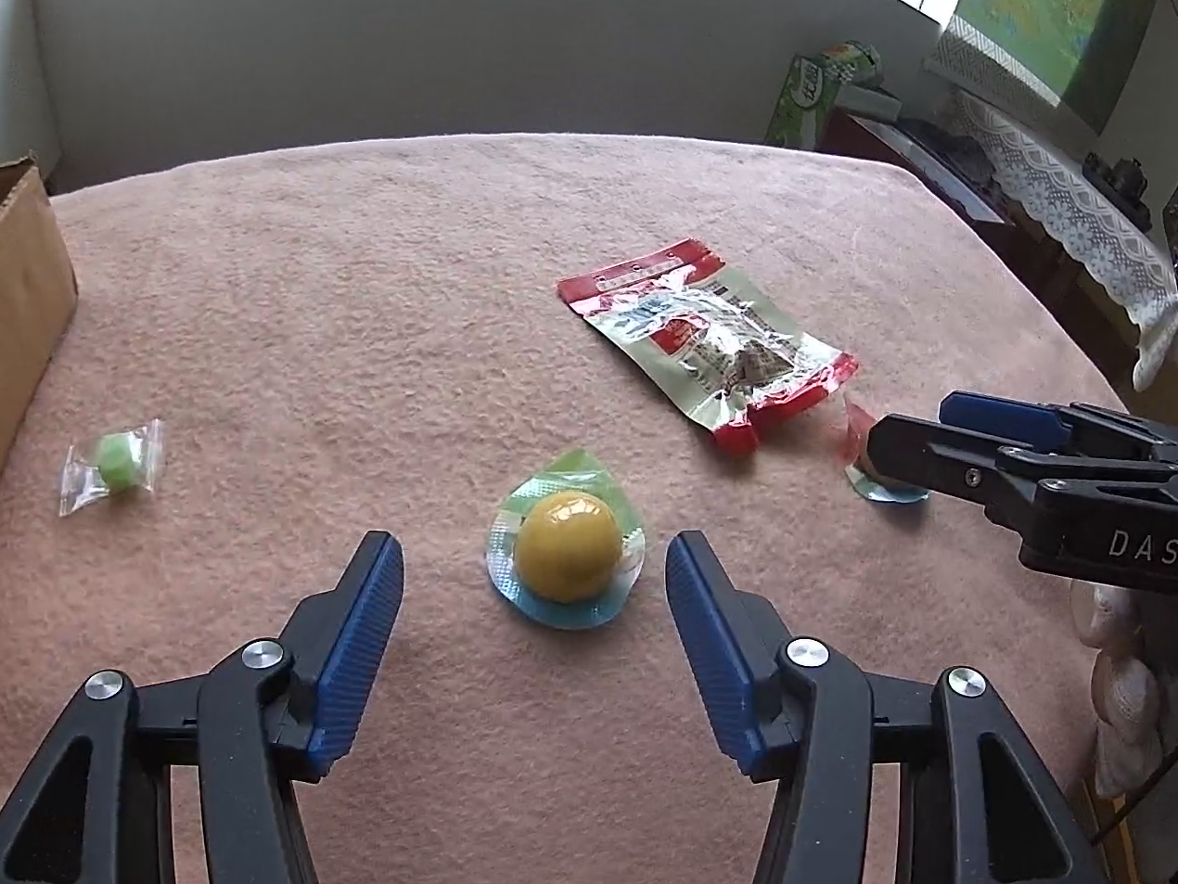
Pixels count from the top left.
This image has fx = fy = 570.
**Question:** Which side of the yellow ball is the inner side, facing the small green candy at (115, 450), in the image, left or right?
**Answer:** left

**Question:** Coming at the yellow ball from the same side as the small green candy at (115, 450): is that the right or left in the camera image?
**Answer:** left

